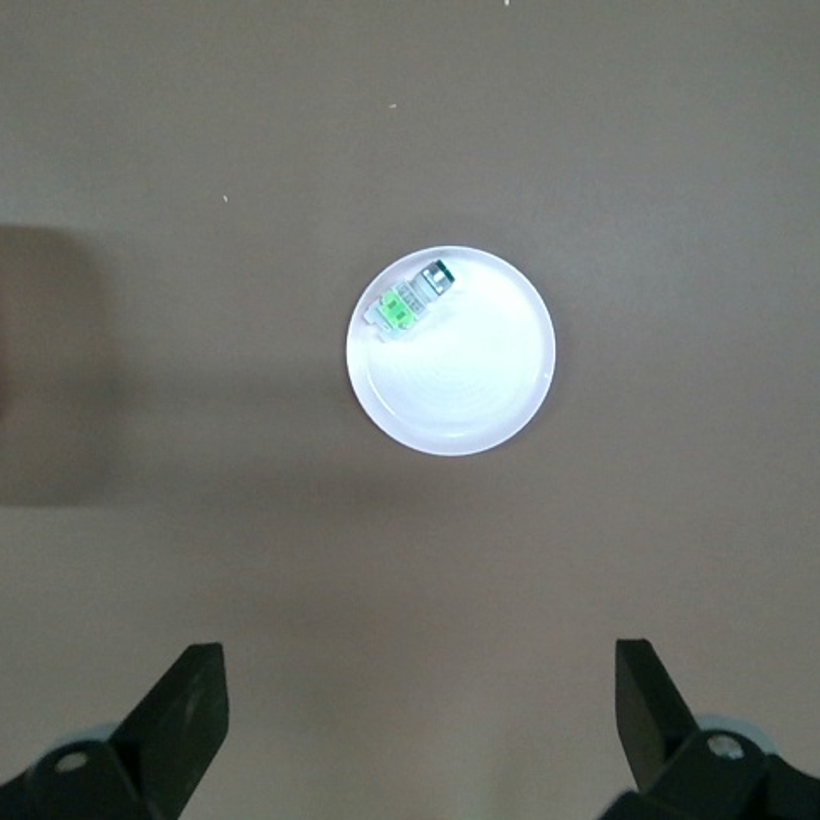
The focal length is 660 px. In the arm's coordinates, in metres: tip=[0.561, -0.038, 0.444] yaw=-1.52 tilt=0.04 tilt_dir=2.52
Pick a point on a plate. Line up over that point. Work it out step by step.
Plate: pixel (451, 388)
Going straight down, the gripper lands at: (459, 408)
Error right in the image ≈ -0.007 m
Error up in the image ≈ 0.018 m
Image right, in the arm's axes = (cos(yaw), sin(yaw)) = (cos(-1.52), sin(-1.52)) = (0.051, -0.999)
Image up, in the arm's axes = (-sin(yaw), cos(yaw)) = (0.999, 0.051)
Move = error right × image right + error up × image up = -0.007 × (0.051, -0.999) + 0.018 × (0.999, 0.051) = (0.018, 0.008) m
Goal = tip + move = (0.561, -0.038) + (0.018, 0.008) = (0.579, -0.030) m
Distance to move = √(0.018² + 0.008²) = 0.01970 m
Lined up before moving (within 0.02 m)? 0.01970 < 0.02, so yes
